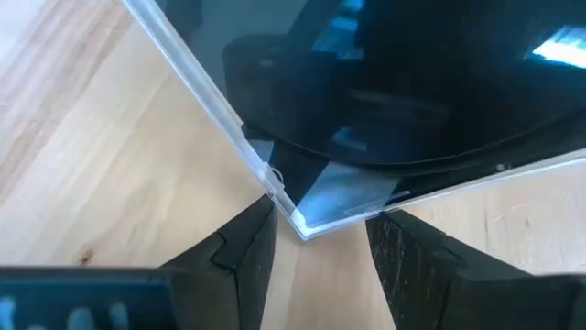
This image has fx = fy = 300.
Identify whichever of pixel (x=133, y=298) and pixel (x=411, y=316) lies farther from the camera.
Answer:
pixel (x=411, y=316)
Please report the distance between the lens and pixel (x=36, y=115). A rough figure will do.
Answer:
4 in
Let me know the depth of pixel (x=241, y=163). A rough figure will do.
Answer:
5 in
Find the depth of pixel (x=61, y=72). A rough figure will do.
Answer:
4 in
